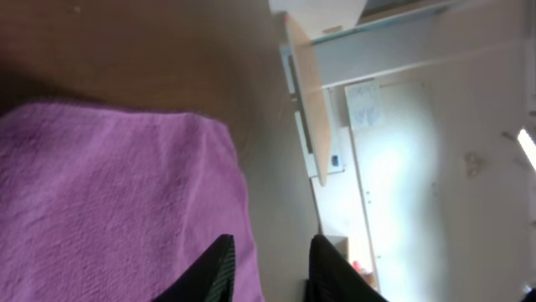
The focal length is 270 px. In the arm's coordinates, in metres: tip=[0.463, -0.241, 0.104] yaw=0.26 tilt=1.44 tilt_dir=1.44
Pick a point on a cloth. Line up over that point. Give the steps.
Cloth: pixel (123, 190)
Where the gripper would land: (33, 275)
Error right in the image ~ 0.026 m
Error up in the image ~ 0.061 m
Image right, in the arm's axes = (cos(yaw), sin(yaw)) = (cos(0.26), sin(0.26)) = (0.966, 0.257)
Image up, in the arm's axes = (-sin(yaw), cos(yaw)) = (-0.257, 0.966)
Move = error right * image right + error up * image up = 0.026 * (0.966, 0.257) + 0.061 * (-0.257, 0.966) = (0.009, 0.066) m
Goal = tip + move = (0.463, -0.241) + (0.009, 0.066) = (0.472, -0.175) m
Length of the move = sqrt(0.009**2 + 0.066**2) = 0.067 m
Lined up already (within 0.02 m)? 0.067 >= 0.02, so no
